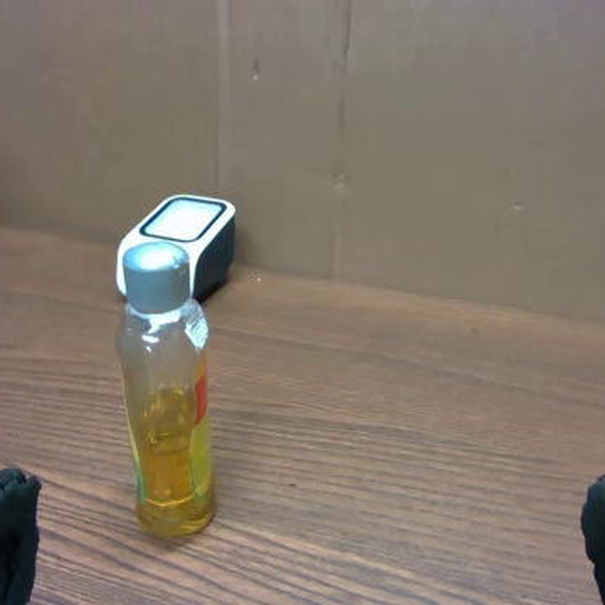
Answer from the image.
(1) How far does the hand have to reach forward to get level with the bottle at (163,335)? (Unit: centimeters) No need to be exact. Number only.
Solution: 16
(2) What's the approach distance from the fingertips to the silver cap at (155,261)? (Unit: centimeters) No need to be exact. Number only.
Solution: 17
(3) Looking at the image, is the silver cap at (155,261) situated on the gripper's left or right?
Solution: left
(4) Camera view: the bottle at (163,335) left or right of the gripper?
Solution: left
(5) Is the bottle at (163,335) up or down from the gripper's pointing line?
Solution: down
